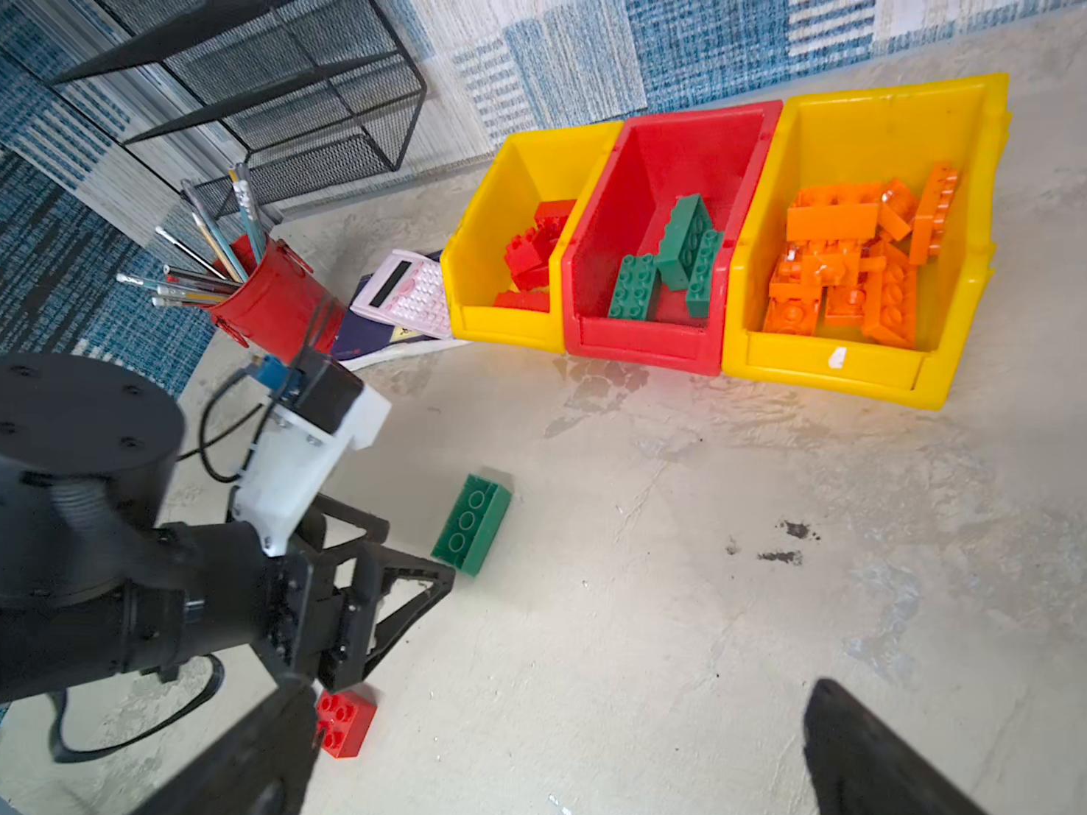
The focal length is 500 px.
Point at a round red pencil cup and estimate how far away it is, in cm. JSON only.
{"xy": [266, 314], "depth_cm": 49.2}
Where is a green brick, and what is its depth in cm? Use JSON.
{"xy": [679, 247], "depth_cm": 37.4}
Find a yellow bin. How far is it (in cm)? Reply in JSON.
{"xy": [845, 136], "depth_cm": 33.3}
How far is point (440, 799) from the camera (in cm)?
31.0
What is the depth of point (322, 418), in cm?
24.5
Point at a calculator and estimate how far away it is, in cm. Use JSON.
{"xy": [403, 292], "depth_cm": 51.1}
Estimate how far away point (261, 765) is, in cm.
7.8
